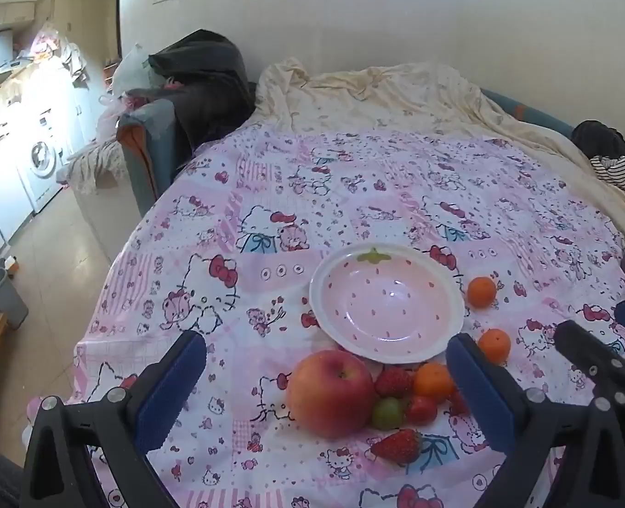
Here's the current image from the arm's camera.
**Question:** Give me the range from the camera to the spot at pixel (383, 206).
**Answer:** About 530 mm from the camera.

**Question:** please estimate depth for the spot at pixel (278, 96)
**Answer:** That's 1192 mm.

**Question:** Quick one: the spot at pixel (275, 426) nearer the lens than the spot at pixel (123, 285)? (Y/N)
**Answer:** Y

